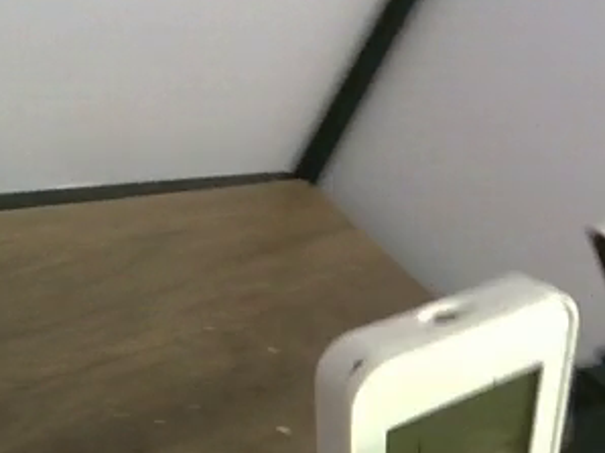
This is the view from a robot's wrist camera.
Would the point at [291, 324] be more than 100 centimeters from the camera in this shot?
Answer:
No
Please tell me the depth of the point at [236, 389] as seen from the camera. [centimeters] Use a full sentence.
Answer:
Along the camera's viewing axis, the point at [236, 389] is 58.3 centimeters out.
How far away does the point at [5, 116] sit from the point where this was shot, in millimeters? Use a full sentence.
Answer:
The range from the camera to the point at [5, 116] is 629 millimeters.
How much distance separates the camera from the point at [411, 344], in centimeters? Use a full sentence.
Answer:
The camera is separated from the point at [411, 344] by 13.5 centimeters.
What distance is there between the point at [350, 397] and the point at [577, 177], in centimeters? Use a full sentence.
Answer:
Measured point to point, the point at [350, 397] and the point at [577, 177] are 72.1 centimeters apart.
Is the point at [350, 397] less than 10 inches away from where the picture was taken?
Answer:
Yes
